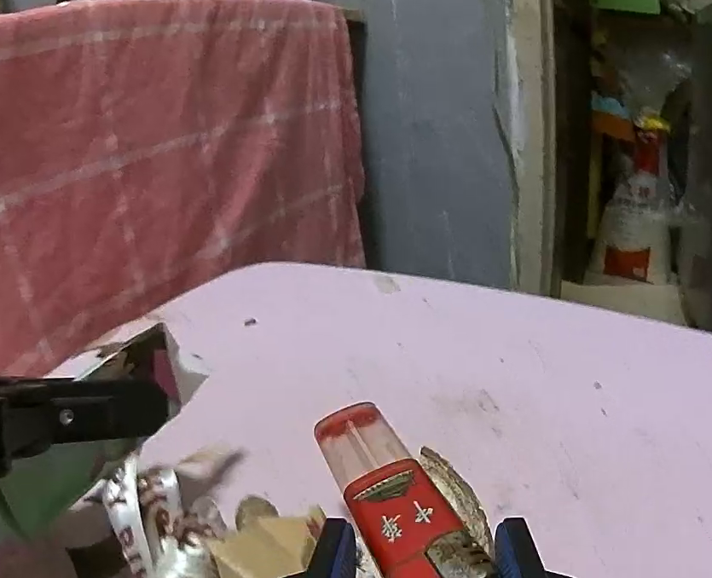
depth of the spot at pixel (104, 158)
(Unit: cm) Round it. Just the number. 37
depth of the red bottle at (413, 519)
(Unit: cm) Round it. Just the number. 11
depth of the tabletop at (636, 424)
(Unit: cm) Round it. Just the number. 19
